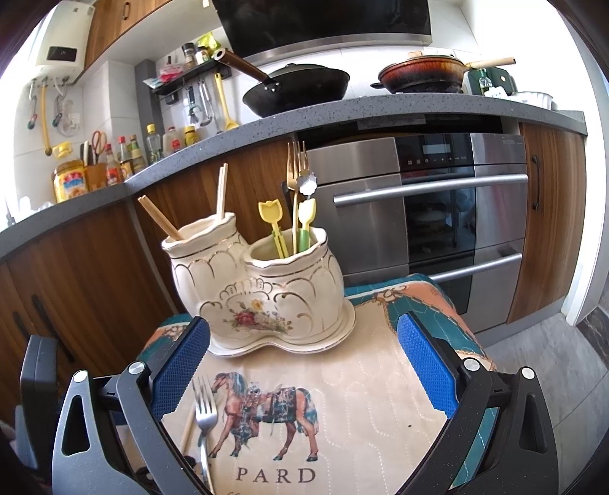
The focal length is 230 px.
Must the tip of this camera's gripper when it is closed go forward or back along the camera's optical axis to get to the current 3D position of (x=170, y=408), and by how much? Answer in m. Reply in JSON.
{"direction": "back", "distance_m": 0.069}

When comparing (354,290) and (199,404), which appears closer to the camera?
(199,404)

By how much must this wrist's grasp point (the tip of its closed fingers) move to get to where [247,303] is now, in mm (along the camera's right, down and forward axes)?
(-53, 11, 79)

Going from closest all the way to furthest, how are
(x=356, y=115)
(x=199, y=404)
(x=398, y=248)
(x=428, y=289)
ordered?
(x=199, y=404), (x=428, y=289), (x=356, y=115), (x=398, y=248)

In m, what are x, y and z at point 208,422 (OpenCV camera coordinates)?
(-0.092, 0.163, 0.165)

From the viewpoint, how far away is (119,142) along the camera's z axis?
24.44 inches

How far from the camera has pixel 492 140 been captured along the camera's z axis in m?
0.367

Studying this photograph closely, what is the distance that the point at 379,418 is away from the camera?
0.144m

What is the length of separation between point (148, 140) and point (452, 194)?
41.63 inches

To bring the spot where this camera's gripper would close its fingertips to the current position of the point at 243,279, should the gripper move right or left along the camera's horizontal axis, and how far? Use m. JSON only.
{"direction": "left", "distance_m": 0.057}

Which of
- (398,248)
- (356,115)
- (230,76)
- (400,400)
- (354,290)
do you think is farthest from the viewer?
(230,76)

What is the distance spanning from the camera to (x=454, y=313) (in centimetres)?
23.0

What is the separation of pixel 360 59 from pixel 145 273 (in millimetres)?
1158

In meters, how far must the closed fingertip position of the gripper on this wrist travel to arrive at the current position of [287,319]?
0.077

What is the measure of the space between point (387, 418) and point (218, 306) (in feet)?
0.577

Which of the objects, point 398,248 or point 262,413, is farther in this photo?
point 398,248

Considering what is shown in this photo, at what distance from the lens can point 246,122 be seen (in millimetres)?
911

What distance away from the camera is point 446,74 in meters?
0.453

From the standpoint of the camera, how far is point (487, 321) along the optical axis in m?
0.559

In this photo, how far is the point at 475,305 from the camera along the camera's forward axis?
53.8 cm

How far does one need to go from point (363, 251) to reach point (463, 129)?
39.3 centimetres

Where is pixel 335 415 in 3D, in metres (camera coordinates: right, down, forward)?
(0.025, 0.135, 0.157)

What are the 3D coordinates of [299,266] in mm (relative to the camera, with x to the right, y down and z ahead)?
(-4, 12, 189)

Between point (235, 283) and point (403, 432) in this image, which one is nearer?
point (403, 432)

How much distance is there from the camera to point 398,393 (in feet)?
0.525

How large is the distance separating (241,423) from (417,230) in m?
0.485

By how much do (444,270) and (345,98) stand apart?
2.590 feet
